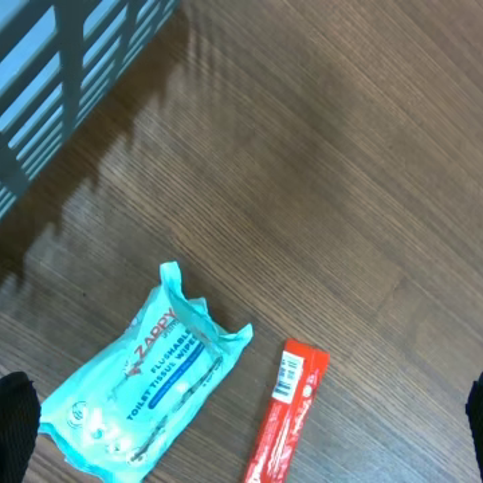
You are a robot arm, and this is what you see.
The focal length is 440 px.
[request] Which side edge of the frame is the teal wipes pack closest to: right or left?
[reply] Left
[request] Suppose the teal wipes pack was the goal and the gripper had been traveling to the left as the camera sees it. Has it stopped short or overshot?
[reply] Stopped short
